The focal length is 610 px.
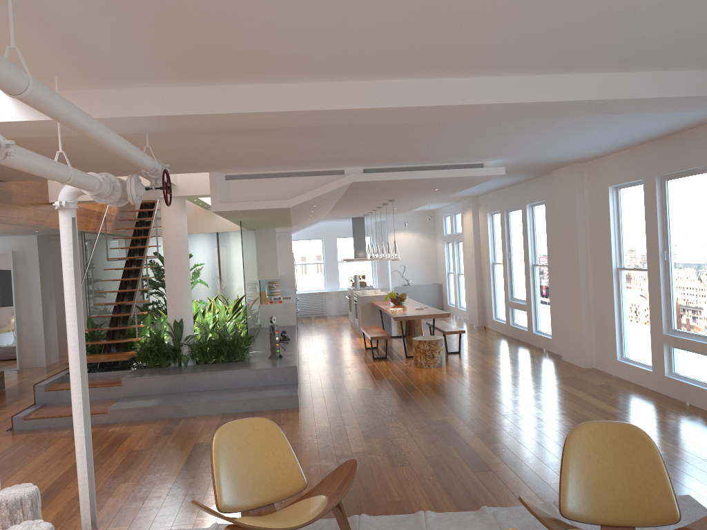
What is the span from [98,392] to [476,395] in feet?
14.6

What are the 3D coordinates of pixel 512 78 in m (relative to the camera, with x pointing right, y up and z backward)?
(1.03, 1.21, -3.96)

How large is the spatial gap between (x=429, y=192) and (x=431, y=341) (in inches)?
85.3

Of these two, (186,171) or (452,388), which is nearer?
(186,171)

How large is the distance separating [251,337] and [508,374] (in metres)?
3.53

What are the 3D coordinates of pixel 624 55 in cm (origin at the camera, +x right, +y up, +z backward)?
(162, 125, -365)

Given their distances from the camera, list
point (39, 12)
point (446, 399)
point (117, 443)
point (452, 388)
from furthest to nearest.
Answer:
1. point (452, 388)
2. point (446, 399)
3. point (117, 443)
4. point (39, 12)

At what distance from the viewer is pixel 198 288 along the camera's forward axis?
12276 millimetres

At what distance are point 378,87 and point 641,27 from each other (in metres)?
1.51

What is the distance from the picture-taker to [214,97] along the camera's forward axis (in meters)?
3.78

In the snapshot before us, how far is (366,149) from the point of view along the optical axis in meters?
5.93

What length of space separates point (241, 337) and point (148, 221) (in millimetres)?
3426

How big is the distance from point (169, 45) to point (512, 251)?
8949mm

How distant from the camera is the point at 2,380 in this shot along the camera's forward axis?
895 cm

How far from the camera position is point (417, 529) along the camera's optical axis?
374cm

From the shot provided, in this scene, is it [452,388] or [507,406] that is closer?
[507,406]

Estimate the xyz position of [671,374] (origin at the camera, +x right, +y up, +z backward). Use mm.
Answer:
(3382, -1164, -6513)

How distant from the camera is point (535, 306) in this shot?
399 inches

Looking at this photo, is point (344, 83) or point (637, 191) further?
point (637, 191)

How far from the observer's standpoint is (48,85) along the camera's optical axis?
3568mm

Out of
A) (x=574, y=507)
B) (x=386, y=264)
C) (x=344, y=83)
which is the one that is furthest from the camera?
(x=386, y=264)

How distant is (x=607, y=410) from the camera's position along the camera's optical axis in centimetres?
607

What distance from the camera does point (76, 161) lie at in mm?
5670
